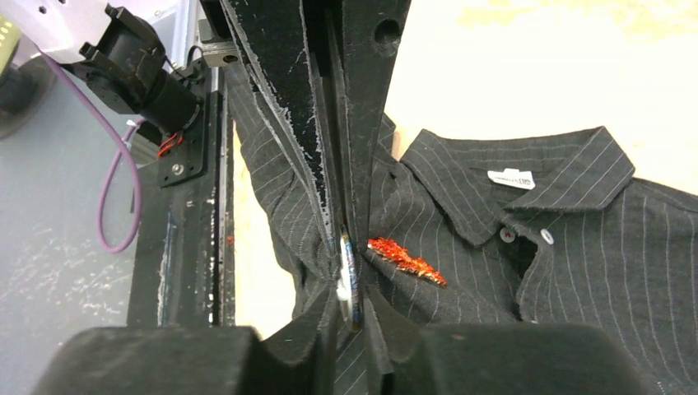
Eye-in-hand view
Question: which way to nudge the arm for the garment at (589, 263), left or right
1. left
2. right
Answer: 2

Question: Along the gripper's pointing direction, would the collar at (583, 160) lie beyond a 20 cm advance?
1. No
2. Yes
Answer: 1

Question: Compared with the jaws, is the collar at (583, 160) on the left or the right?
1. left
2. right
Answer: 2

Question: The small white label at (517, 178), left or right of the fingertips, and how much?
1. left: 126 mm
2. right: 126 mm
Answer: 2

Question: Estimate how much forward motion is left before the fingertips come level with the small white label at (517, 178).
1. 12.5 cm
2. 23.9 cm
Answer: 1

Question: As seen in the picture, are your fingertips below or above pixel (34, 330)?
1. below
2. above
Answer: 2

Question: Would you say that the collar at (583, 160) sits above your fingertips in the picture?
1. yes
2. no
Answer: 1

